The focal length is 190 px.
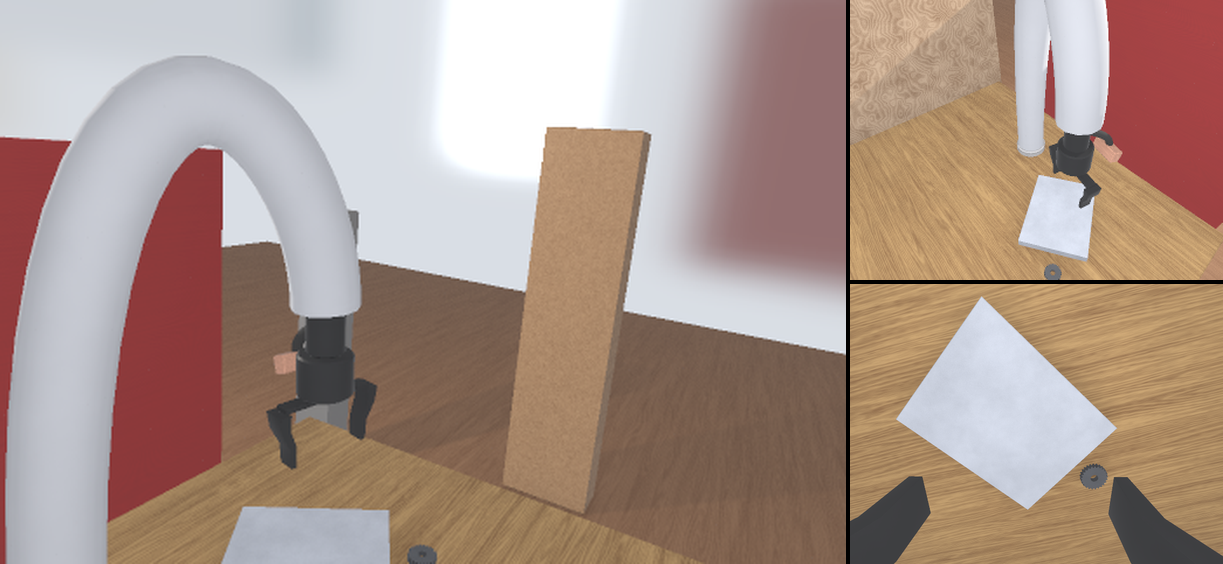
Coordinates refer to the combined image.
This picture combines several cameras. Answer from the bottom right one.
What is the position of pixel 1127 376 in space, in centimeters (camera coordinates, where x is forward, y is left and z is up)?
(21.9, -10.8, 5.6)

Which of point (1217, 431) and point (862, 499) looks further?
point (862, 499)

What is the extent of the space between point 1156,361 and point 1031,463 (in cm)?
18.9

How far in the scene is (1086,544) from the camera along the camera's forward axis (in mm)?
307

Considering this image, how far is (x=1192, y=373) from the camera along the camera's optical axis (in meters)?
0.219

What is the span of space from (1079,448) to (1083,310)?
0.150 meters

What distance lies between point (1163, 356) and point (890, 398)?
1.060ft

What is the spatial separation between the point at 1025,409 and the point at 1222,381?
0.239 m

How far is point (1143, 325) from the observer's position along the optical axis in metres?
0.201

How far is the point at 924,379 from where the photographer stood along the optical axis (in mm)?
192

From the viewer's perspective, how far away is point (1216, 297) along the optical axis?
194mm

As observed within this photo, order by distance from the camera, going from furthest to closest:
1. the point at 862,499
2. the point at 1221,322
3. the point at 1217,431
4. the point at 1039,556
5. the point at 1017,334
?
the point at 1039,556 → the point at 862,499 → the point at 1217,431 → the point at 1221,322 → the point at 1017,334

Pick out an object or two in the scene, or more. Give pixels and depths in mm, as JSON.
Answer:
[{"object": "box", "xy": [1004, 409], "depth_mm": 205}, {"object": "gear", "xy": [1092, 472], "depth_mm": 252}]

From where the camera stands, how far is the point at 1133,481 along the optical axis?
0.880 feet

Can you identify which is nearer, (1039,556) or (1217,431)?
(1217,431)

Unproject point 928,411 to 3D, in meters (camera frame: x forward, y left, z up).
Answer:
(0.203, 0.119, 0.014)

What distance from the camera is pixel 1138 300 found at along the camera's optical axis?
0.193 meters

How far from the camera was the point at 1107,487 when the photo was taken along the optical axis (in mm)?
271
